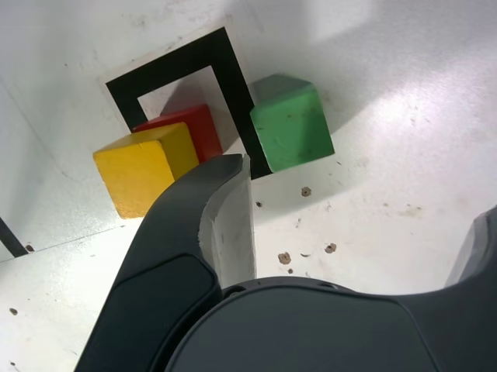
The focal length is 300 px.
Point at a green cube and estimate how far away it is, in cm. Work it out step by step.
Location: (287, 115)
Edges: (255, 129), (321, 108)
Size in the image = √((321 − 255)² + (129 − 108)²) = 69 px
Real size ≈ 3.9 cm
Depth = focal length × real size / size in the image = 300 × 3.9 / 69 = 17.0 cm
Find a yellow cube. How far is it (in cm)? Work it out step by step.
Location: (138, 166)
Edges: (107, 188), (194, 148)
Size in the image = √((194 − 107)² + (188 − 148)²) = 96 px
Real size ≈ 5.3 cm
Depth = focal length × real size / size in the image = 300 × 5.3 / 96 = 16.6 cm
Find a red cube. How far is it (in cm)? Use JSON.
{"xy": [197, 118], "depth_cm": 19.2}
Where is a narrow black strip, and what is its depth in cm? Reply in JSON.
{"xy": [12, 244], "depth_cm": 30.0}
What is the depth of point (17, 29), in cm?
21.4
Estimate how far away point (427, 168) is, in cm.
21.2
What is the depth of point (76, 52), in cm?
21.5
